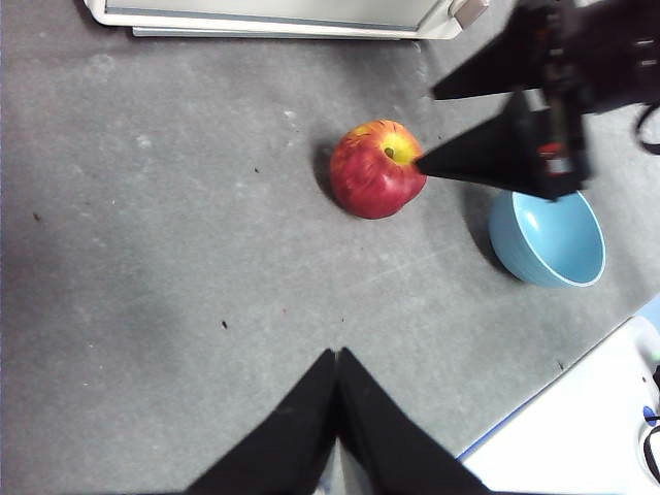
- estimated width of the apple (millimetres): 79
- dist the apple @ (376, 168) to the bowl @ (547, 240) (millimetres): 239
